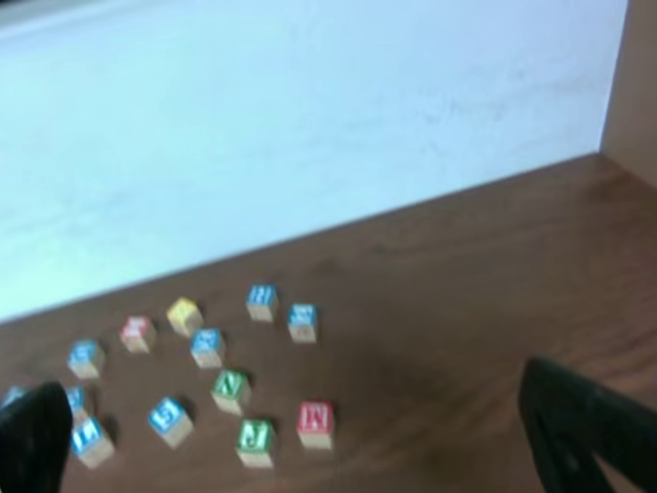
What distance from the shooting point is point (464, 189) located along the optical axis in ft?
2.387

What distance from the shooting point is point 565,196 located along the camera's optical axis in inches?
26.88

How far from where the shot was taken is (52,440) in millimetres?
83

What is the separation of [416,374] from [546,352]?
0.135 m

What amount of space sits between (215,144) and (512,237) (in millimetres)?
416

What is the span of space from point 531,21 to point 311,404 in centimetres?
55.0

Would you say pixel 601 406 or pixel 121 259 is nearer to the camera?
pixel 601 406

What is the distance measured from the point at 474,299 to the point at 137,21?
1.624 ft

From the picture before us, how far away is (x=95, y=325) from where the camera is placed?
0.589 meters

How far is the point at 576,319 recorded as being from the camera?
0.514 meters

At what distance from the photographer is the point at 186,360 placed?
0.525 meters

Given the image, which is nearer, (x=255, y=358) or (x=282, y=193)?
(x=255, y=358)

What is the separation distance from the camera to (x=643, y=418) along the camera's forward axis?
7.2 cm

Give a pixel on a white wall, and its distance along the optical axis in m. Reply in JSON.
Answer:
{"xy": [232, 137], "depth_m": 0.562}

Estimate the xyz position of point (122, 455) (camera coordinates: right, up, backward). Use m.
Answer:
(-0.216, -0.219, -0.443)

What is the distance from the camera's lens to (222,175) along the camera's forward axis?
588mm

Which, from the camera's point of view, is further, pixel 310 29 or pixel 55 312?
pixel 55 312

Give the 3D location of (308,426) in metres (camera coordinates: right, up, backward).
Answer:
(-0.020, -0.169, -0.417)
